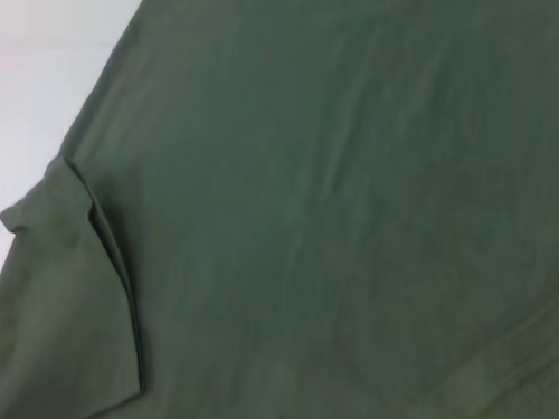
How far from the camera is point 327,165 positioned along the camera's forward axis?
15.27 inches

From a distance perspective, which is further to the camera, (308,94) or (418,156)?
(308,94)

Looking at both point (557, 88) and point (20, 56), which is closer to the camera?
point (557, 88)

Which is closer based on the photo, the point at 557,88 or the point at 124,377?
the point at 557,88

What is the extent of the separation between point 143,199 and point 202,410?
0.16 m

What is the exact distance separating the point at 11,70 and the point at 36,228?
244 millimetres

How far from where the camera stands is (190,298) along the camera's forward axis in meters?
0.40

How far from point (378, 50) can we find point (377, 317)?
170 mm

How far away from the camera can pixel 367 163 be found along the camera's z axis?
1.226 feet

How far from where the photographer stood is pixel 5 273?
48.9cm

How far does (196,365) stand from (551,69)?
24.1 centimetres

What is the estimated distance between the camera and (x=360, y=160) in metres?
0.38

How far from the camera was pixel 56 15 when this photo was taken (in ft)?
2.18

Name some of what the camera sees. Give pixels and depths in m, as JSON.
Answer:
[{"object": "shirt", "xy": [368, 150], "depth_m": 0.377}, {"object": "sleeve hem", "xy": [513, 363], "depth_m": 0.285}]

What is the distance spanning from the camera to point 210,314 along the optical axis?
38.3 centimetres

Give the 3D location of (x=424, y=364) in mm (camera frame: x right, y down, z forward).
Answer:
(65, 69, 304)

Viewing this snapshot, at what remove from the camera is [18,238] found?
1.622 ft

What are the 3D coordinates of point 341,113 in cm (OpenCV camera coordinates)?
(3.7, -5.7, 40.1)
